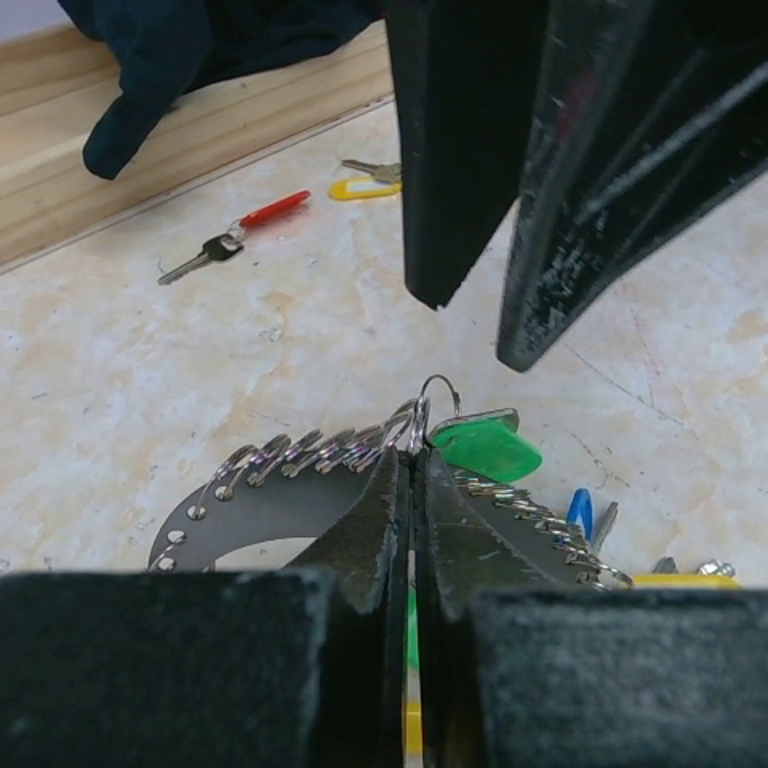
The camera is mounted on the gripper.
(1) What is the distance that the fingertips are from the green tag near (x=484, y=447)?
A: 5.5 centimetres
B: 2.5 centimetres
C: 11.7 centimetres
D: 25.2 centimetres
Solution: B
(2) how far left-right is the yellow-tagged key near (x=362, y=188) relative to the hand
A: 3.6 centimetres to the right
B: 3.6 centimetres to the left
Solution: B
(3) Compute the distance along the gripper's forward axis from the finger tips to the yellow-tagged key near (x=362, y=188).
A: 122.6 centimetres
B: 13.1 centimetres
C: 58.2 centimetres
D: 27.6 centimetres
Solution: D
